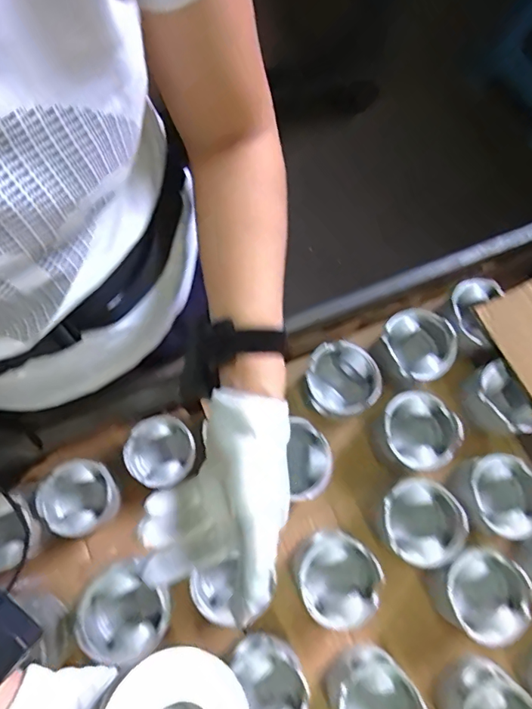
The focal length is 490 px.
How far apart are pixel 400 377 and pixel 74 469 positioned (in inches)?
18.02

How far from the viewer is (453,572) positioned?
1.879 feet

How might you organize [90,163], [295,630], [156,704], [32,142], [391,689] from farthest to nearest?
[295,630] → [391,689] → [156,704] → [90,163] → [32,142]

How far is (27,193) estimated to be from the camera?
0.723 feet

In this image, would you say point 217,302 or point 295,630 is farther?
point 295,630

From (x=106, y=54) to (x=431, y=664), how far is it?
73.2 cm

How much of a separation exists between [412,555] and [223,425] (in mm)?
349

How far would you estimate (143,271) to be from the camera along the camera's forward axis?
1.256 ft

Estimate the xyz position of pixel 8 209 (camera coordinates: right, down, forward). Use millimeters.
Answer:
(-117, -66, 217)

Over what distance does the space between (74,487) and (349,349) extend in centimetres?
42.0

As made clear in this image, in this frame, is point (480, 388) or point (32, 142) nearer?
point (32, 142)

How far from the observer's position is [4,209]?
215 millimetres

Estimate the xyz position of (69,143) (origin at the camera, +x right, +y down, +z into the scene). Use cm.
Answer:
(-9.2, -9.9, 22.0)

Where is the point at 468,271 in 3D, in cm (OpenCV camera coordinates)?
(30.2, -12.5, 71.5)

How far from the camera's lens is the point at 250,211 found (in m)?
0.354

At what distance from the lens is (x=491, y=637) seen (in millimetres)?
559

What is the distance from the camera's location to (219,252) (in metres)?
0.375

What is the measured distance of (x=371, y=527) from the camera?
2.146 feet

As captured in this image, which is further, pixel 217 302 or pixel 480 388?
pixel 480 388

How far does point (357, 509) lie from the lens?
26.20 inches

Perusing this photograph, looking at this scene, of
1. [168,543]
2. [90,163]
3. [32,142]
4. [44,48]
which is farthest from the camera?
[168,543]

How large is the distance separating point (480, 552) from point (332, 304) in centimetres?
35.6

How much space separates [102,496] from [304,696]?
343mm
